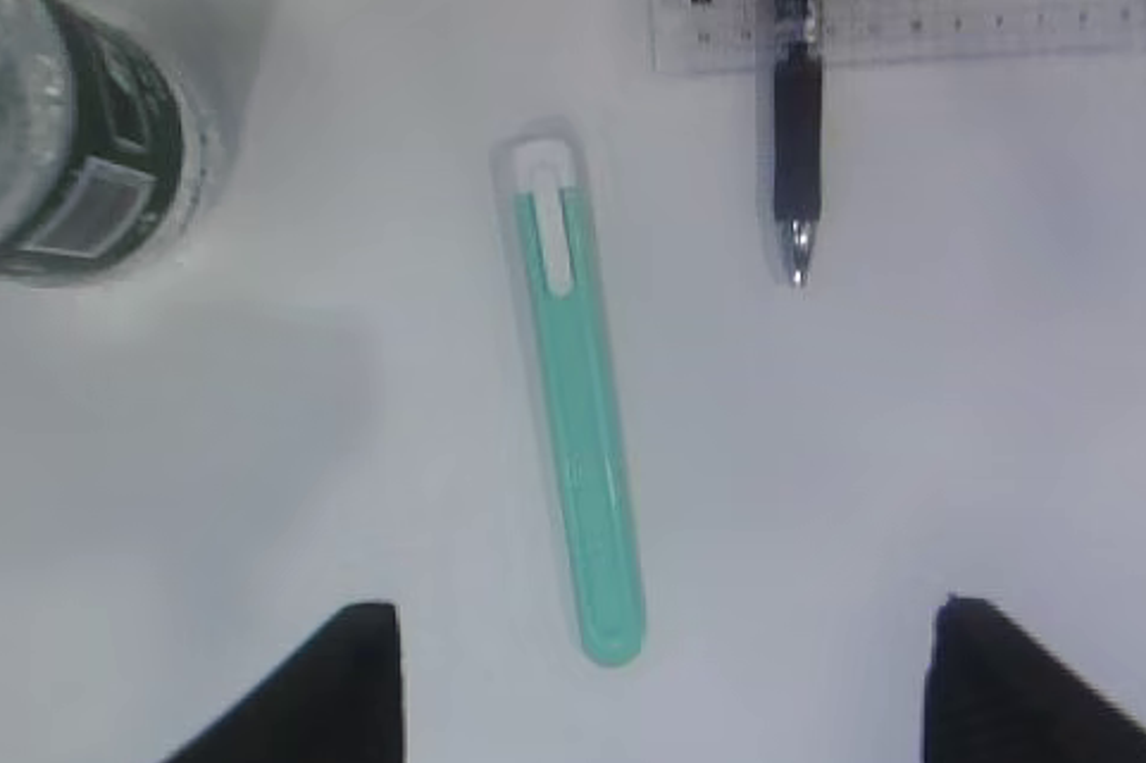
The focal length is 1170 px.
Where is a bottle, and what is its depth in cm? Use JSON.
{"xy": [46, 153], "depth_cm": 19.3}
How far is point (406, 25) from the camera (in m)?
0.280
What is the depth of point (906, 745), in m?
0.287
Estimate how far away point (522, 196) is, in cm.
28.0
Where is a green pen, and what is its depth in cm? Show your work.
Location: (553, 218)
Edge pixels: (542, 138), (617, 667)
Span in the image = sqrt((617 - 542)^2 + (667 - 138)^2) = 534 px
Actual span ≈ 12.8 cm
Depth = focal length * actual span / span in the image = 1170 * 12.8 / 534 = 28.0 cm
